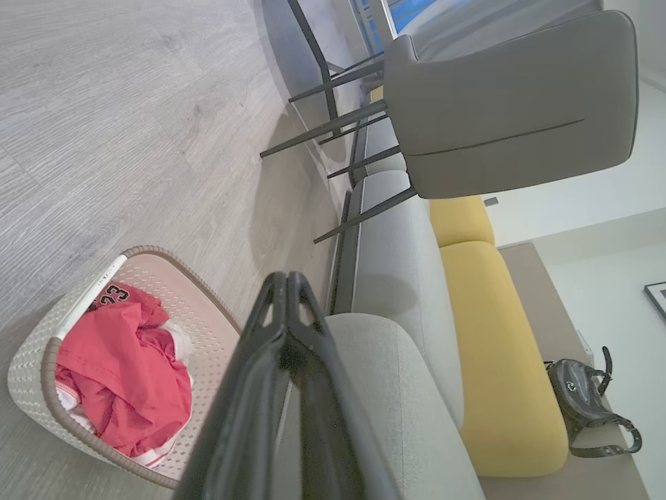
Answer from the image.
closest between pixel (612, 362) and pixel (299, 217): pixel (299, 217)
pixel (380, 319) depth: 78.1 centimetres
pixel (49, 82) depth: 46.7 centimetres
